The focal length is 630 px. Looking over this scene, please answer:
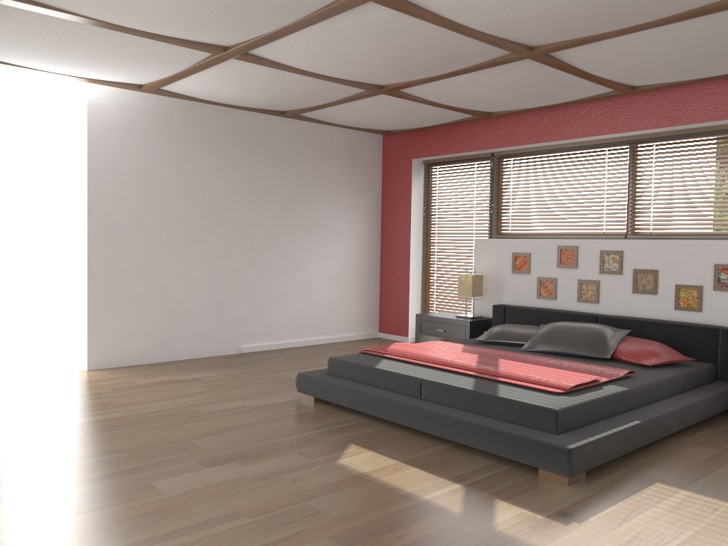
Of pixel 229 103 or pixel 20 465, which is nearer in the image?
pixel 20 465

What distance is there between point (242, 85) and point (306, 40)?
3.94ft

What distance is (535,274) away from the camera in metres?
5.87

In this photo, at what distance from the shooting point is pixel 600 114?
215 inches

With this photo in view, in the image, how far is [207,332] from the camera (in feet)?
20.1

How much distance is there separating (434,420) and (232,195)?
3.56m

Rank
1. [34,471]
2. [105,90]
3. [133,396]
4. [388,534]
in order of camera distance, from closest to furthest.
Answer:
[388,534], [34,471], [133,396], [105,90]

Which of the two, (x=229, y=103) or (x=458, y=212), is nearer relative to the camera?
(x=229, y=103)

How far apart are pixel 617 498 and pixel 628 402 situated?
93 cm

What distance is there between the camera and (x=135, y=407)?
422cm

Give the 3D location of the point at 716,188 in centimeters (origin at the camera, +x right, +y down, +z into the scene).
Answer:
(277, -66, 495)

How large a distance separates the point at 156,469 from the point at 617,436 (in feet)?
7.58

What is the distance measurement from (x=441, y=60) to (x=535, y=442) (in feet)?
8.20

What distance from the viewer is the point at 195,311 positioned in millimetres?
6029

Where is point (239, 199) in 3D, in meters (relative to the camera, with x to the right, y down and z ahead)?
(-1.24, -0.73, 6.29)

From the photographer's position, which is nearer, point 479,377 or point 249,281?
point 479,377

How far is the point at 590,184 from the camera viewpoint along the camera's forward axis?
5.81 metres

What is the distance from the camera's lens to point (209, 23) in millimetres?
3500

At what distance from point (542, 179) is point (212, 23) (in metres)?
3.70

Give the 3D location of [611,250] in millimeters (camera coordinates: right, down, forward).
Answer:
(2080, -189, 5307)

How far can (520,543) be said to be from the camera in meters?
2.38

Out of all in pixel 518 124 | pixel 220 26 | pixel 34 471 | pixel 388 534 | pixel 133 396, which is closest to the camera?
pixel 388 534

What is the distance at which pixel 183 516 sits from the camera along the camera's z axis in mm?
2562
